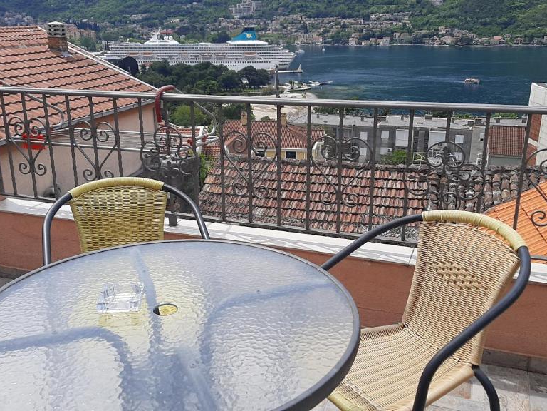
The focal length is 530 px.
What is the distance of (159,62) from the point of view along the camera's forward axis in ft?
171

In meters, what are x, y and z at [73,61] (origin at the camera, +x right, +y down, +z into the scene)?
(-5.48, -3.96, 14.29)

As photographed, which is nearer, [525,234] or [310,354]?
[310,354]

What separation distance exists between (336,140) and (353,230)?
2.17 ft

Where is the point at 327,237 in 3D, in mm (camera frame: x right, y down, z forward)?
(293, 171, 2863)

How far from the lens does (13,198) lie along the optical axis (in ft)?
11.4

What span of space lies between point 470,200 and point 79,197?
183 centimetres

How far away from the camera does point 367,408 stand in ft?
4.96

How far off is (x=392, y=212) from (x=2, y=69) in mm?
10067

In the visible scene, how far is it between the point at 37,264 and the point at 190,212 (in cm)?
110

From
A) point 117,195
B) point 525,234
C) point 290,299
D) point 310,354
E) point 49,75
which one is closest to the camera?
point 310,354

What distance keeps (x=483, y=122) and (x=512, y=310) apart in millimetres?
882

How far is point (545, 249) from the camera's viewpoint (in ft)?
12.3

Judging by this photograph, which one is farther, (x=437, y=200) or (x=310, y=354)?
(x=437, y=200)

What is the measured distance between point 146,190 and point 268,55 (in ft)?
242

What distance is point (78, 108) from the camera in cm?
1045

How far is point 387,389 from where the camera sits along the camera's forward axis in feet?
5.28

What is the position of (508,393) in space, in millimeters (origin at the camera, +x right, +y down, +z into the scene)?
(1005, 805, 2297)

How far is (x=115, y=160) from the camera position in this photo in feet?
36.4

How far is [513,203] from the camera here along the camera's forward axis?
5275 millimetres

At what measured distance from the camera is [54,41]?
47.2ft

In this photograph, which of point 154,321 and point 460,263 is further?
point 460,263

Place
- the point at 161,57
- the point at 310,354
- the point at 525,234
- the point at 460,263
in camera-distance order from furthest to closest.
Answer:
1. the point at 161,57
2. the point at 525,234
3. the point at 460,263
4. the point at 310,354
